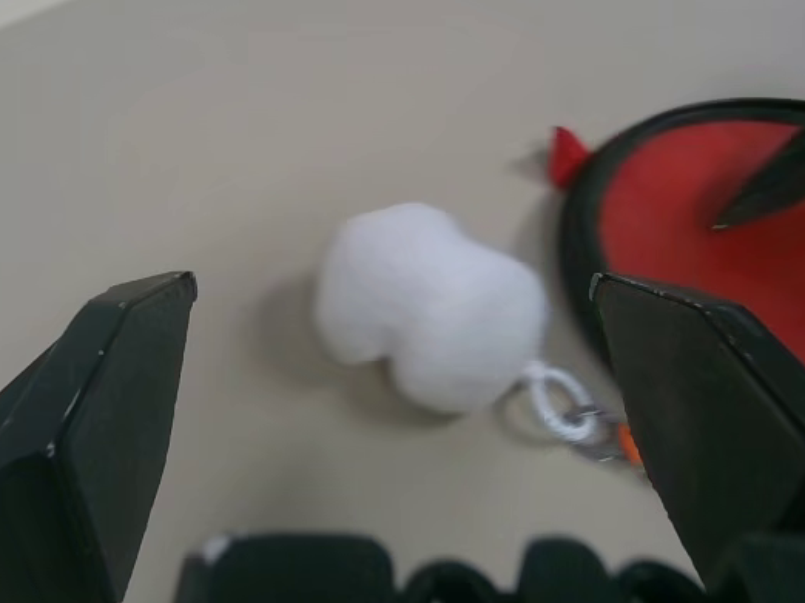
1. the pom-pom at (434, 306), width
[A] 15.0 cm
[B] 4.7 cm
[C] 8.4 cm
B
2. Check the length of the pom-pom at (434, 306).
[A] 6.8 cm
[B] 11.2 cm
A
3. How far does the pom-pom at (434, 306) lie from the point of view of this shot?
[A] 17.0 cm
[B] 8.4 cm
A
